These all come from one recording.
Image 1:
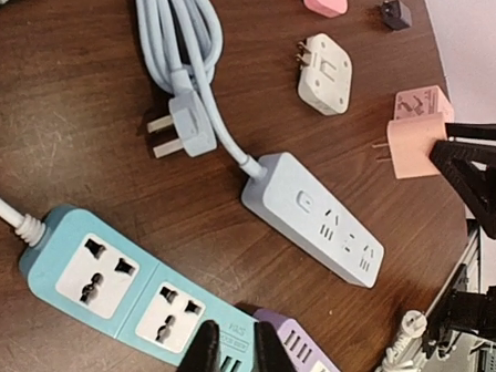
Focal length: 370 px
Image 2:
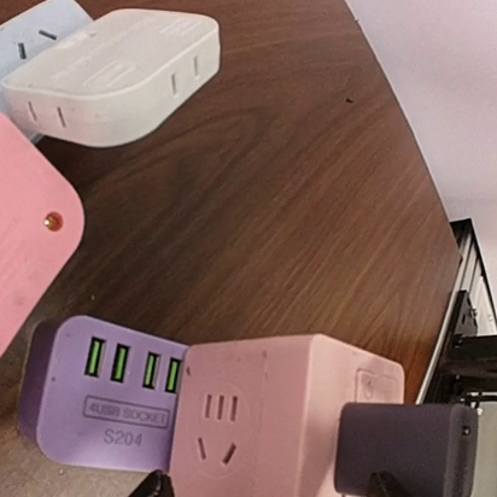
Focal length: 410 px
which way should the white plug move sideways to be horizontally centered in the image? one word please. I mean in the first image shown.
left
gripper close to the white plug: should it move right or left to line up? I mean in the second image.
left
